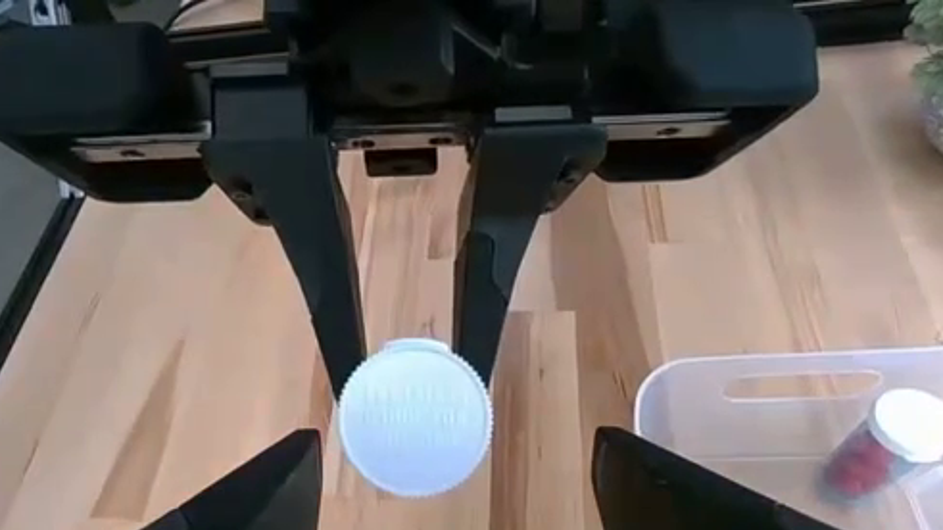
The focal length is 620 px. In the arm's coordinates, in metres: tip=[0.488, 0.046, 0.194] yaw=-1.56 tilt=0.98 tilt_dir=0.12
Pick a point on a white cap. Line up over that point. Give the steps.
White cap: pixel (413, 417)
Spot straight below the gripper: (466, 450)
Gap right in the picture ≈ -0.008 m
Gap up in the picture ≈ 0.002 m
Picture right, in the arm's axes = (cos(yaw), sin(yaw)) = (cos(-1.56), sin(-1.56)) = (0.011, -1.000)
Picture up, in the arm's axes = (-sin(yaw), cos(yaw)) = (1.000, 0.011)
Move = gap right × picture right + gap up × picture up = -0.008 × (0.011, -1.000) + 0.002 × (1.000, 0.011) = (0.002, 0.008) m
Target = tip + move = (0.488, 0.046) + (0.002, 0.008) = (0.490, 0.054) m
Length of the move = √(0.002² + 0.008²) = 0.008 m
Lined up before moving (within 0.02 m)? 0.008 < 0.02, so yes
